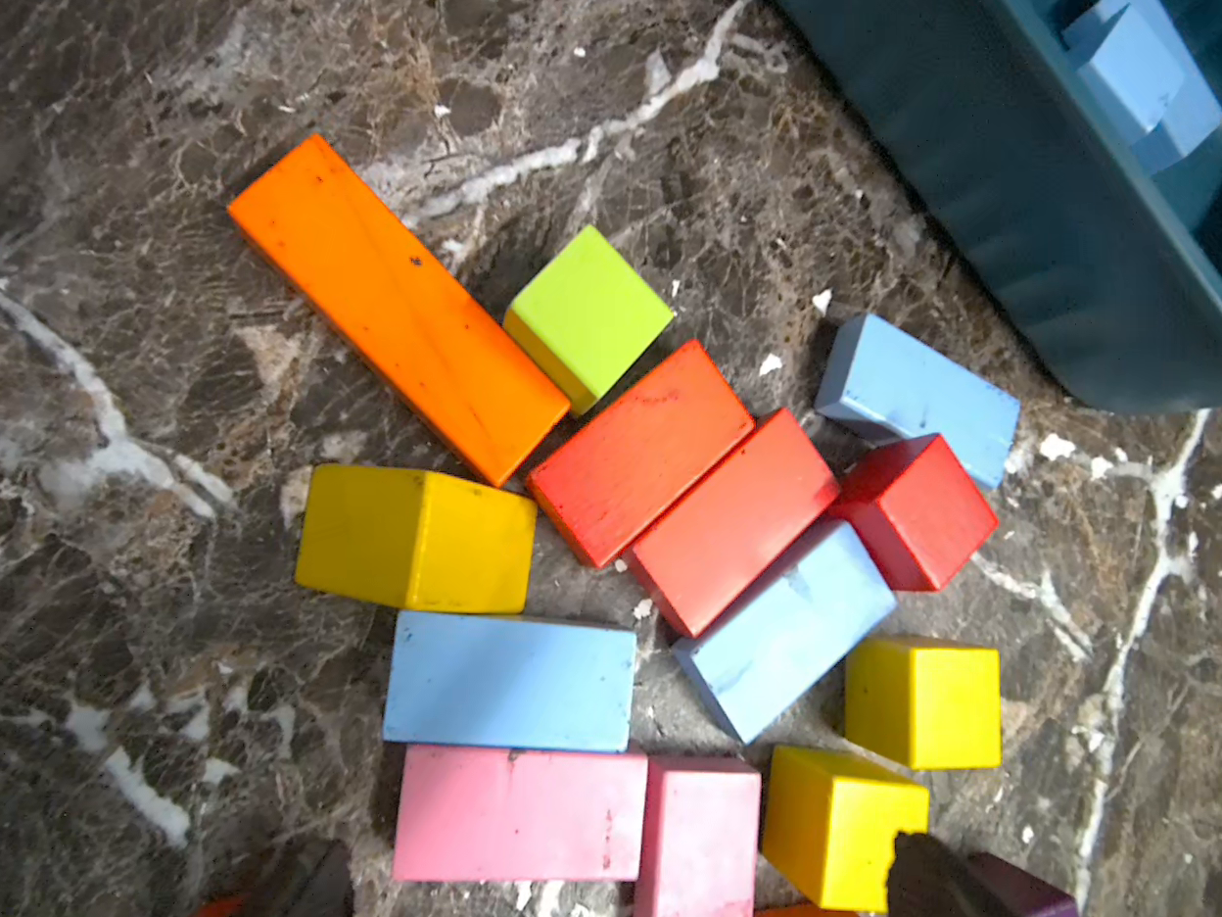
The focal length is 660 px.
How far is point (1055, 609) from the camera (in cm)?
22.3
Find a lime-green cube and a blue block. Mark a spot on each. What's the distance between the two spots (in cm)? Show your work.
Lime-green cube: pixel (588, 313), depth: about 15.8 cm
Blue block: pixel (491, 681), depth: about 15.8 cm
Gap in the image plane: about 8.6 cm
Depth gap = 15.8 - 15.8 = 0.0 cm
Straight-line distance = sqrt(gap in the image plane^2 + depth gap^2) = sqrt(8.6^2 + 0.0^2) = 8.6 cm
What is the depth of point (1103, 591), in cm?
22.9
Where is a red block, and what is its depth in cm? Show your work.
Location: (706, 550)
Opposite edges: (654, 600), (816, 449)
Size in pixels = sqrt((816 - 654)^2 + (600 - 449)^2) = 221 px
Real size: about 6.2 cm
Depth = focal length * real size / size in pixels = 660 * 6.2 / 221 = 18.5 cm
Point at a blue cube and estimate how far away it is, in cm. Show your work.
Location: (895, 391)
Opposite edges: (831, 355), (1008, 454)
Size in pixels = sqrt((1008 - 831)^2 + (454 - 355)^2) = 203 px
Real size: about 6.3 cm
Depth = focal length * real size / size in pixels = 660 * 6.3 / 203 = 20.5 cm
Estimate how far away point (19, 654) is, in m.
0.15
